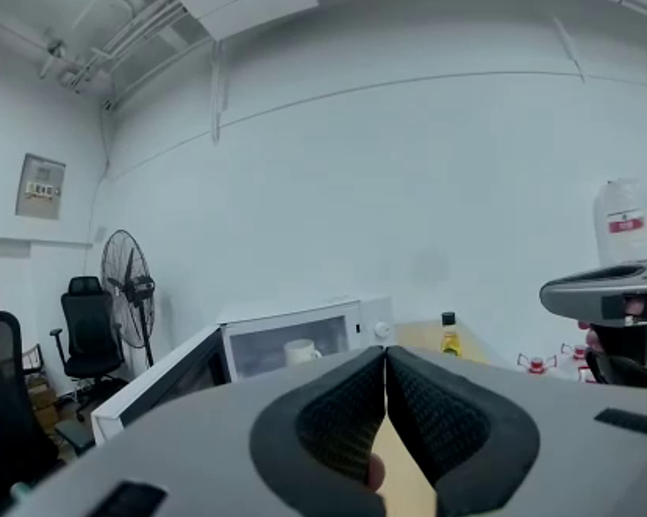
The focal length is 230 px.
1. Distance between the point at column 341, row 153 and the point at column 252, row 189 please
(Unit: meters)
Best guess: 0.602 m.
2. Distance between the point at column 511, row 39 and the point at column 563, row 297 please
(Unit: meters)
Best guess: 1.954 m.
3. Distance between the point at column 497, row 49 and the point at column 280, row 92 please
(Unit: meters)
Best guess: 1.507 m.
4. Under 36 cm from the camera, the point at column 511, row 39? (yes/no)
no
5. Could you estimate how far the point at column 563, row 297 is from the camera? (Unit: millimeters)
I'd say 126 mm.
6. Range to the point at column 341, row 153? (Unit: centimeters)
It's 126.2 cm away.
